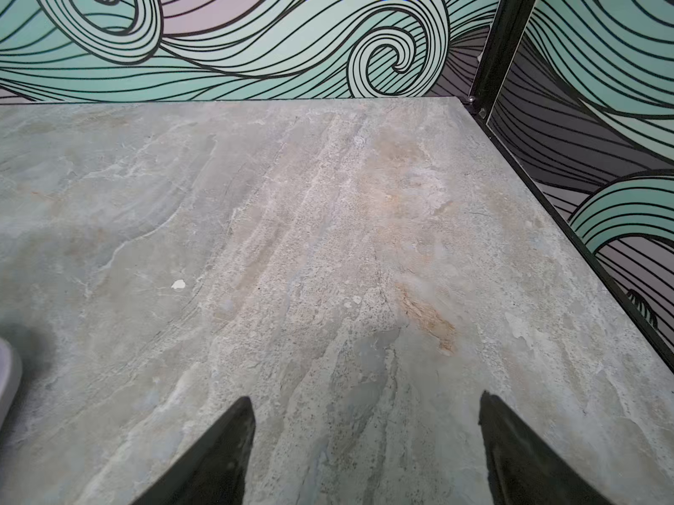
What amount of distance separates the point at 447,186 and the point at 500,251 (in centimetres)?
8.2

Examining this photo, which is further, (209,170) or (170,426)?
(209,170)

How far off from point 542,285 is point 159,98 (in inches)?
19.09

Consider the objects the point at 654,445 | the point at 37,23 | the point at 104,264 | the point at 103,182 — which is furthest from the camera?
the point at 37,23

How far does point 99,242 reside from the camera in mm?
232

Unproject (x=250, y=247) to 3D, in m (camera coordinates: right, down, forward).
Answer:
(-0.065, -0.004, 0.229)

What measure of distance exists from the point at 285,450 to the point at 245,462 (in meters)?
0.065

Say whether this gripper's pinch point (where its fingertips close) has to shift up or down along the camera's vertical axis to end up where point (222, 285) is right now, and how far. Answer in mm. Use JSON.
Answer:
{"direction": "up", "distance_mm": 27}

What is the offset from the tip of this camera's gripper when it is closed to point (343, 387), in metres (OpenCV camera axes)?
(-0.004, 0.024, 0.072)

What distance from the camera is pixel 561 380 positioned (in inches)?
6.45

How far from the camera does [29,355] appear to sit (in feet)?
0.595

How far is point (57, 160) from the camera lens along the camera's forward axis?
0.291m

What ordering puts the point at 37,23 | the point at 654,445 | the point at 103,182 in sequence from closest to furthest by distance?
the point at 654,445 < the point at 103,182 < the point at 37,23

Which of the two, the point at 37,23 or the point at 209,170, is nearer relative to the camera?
the point at 209,170

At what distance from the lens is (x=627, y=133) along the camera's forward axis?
24.1cm

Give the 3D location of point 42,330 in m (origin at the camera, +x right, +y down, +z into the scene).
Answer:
(-0.175, 0.044, 0.191)

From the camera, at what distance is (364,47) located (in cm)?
37.9

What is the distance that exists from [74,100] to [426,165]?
44.5 cm

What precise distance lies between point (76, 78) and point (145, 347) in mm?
374

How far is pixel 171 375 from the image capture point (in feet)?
0.568

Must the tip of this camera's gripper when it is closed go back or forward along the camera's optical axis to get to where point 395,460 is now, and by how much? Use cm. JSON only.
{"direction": "forward", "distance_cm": 5.0}

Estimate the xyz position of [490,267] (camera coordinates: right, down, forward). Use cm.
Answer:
(12.3, 1.1, 21.6)

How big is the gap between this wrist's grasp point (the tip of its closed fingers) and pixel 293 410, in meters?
0.079

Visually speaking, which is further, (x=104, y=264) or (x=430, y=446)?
(x=104, y=264)

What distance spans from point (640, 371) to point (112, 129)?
0.496 metres

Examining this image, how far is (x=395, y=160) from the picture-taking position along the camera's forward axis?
11.81 inches

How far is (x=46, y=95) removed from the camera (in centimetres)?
38.5
